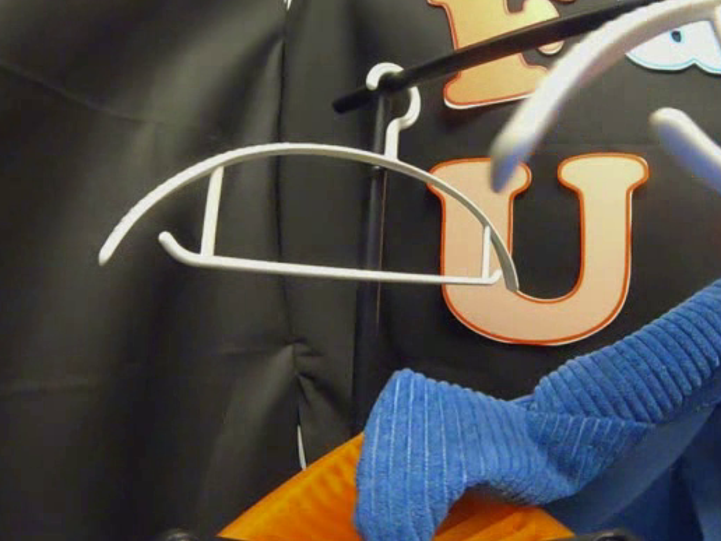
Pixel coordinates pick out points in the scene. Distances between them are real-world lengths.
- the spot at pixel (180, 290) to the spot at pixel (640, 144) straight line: 27.6 in
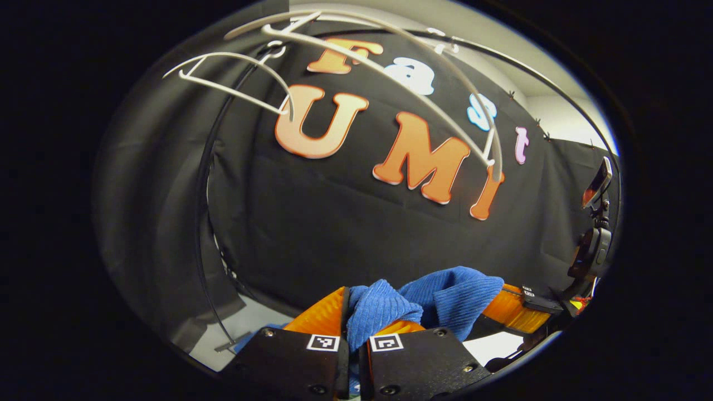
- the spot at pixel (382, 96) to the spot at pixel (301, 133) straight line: 13.8 in
